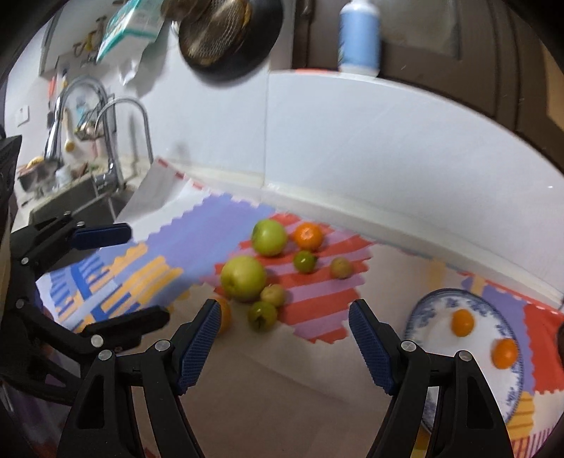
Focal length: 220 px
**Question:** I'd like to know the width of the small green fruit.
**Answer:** Around 30 millimetres across.

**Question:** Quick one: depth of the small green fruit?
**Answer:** I'd estimate 191 millimetres.

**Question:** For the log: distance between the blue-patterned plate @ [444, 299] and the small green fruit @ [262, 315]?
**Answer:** roughly 233 millimetres

